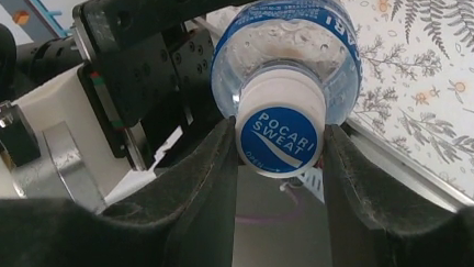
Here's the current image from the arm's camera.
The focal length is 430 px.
fingertip distance (the cap at <280, 129>)	15 mm
